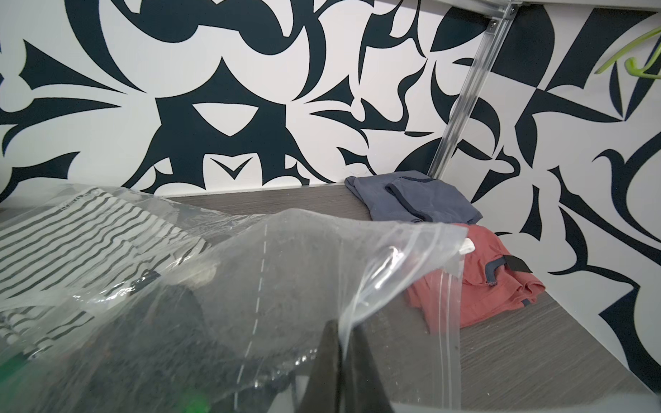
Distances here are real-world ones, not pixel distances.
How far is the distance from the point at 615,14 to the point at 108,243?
3.101 ft

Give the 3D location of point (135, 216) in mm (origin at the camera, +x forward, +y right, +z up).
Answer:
(428, -338, -16)

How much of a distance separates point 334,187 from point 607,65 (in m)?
0.55

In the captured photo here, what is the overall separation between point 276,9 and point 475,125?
1.943 feet

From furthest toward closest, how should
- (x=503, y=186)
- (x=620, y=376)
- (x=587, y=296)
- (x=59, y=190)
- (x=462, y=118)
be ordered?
(x=462, y=118), (x=503, y=186), (x=587, y=296), (x=59, y=190), (x=620, y=376)

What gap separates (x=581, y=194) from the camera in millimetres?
476

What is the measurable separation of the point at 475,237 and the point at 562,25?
17.91 inches

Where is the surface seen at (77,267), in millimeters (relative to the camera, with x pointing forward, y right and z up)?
(353, -357, -80)

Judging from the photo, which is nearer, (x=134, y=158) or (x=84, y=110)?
(x=84, y=110)

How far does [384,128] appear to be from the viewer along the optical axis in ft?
2.11

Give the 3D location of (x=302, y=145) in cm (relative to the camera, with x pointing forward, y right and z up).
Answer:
(58.2, -6.5, 13.9)

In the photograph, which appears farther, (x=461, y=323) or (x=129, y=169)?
(x=129, y=169)

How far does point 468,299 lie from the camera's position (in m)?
0.42

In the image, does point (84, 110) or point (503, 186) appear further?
point (503, 186)

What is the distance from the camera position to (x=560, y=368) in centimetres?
36.1

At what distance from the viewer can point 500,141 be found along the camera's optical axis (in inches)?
24.41

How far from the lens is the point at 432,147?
2.458 ft

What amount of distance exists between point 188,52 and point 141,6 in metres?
0.07

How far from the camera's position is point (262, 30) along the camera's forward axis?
43.0 centimetres

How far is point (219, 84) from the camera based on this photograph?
0.45 meters

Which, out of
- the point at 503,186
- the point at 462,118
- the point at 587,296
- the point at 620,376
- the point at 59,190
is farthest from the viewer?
the point at 462,118

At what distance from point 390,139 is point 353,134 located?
0.397 ft

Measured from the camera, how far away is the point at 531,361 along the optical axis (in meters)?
0.36
